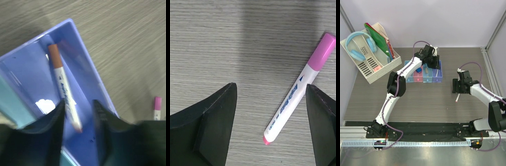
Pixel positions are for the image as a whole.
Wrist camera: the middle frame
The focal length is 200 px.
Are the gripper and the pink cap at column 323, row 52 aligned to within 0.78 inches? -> No.
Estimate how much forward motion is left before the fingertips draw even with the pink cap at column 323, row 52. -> 1.0 inches ahead.
